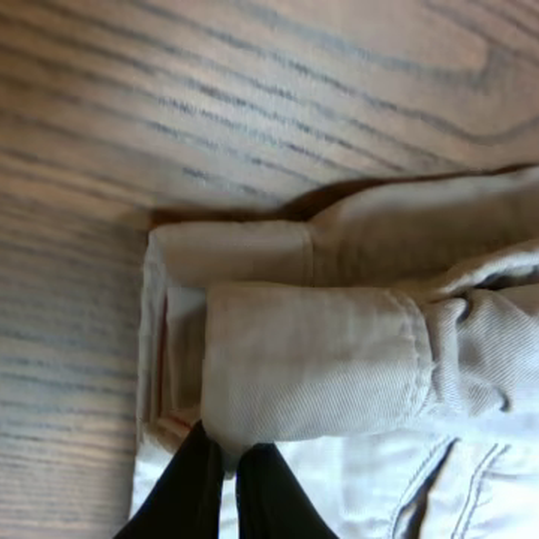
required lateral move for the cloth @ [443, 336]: right
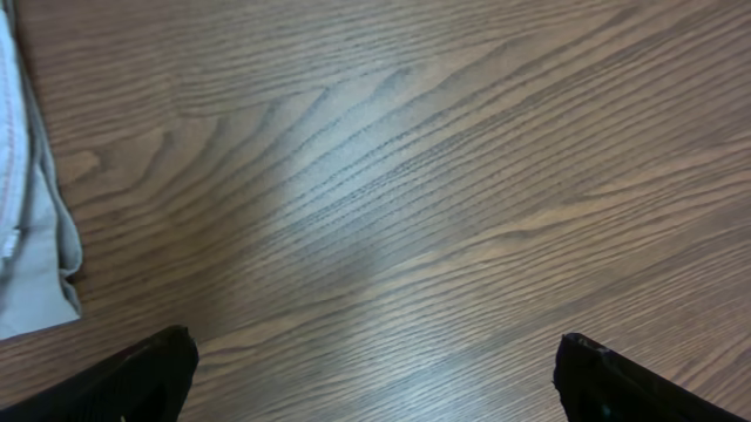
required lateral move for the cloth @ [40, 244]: left
